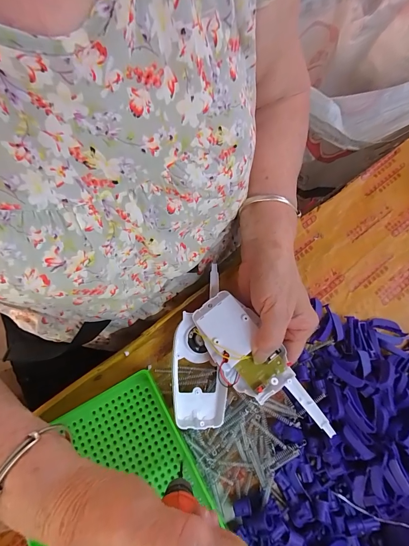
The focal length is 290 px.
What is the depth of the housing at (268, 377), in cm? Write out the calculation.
Edges: (208, 300), (331, 438)
Real size ≈ 18.7 cm
Size in the image = √((331 - 208)² + (438 - 300)²) = 185 px
Depth = focal length × real size / size in the image = 290 × 18.7 / 185 = 29.3 cm
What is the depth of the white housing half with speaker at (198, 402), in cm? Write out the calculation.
Edges: (191, 313), (197, 430)
Real size ≈ 12.1 cm
Size in the image = √((197 - 191)² + (430 - 313)²) = 117 px
Depth = focal length × real size / size in the image = 290 × 12.1 / 117 = 30.0 cm
